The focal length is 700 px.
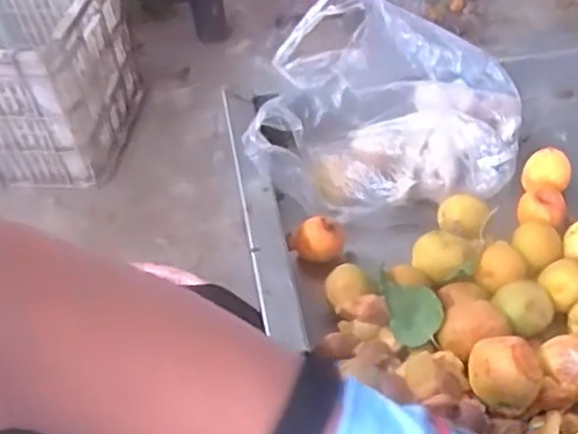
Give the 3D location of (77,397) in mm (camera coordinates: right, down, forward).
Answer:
(-83, 73, 293)

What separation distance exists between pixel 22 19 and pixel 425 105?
109.2 cm

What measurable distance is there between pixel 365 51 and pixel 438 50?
76mm

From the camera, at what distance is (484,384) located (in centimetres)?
43.9

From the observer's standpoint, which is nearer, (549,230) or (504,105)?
(549,230)

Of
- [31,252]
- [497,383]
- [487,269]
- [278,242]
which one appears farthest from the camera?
[278,242]

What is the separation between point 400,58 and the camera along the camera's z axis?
64.8cm

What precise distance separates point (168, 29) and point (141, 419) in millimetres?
2069

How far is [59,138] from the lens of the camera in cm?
124.2

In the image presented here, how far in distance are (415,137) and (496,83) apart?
0.132 m

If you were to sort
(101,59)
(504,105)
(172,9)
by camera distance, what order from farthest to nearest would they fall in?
1. (172,9)
2. (101,59)
3. (504,105)

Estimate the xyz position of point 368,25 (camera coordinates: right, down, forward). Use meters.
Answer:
(0.074, -0.172, 0.643)

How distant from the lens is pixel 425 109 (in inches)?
24.70

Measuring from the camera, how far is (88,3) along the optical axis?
1307mm

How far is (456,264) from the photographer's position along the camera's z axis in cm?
52.6

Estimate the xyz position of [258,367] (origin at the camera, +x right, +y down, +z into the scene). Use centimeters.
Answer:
(-1.2, 6.5, 30.4)

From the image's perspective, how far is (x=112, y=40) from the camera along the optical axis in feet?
4.691

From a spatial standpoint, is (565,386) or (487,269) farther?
(487,269)

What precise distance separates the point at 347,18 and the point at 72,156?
2.414ft

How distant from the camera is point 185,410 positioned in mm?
295

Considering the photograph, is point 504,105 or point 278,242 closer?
point 278,242

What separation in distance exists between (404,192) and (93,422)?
13.83 inches

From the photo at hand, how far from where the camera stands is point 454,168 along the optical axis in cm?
59.1
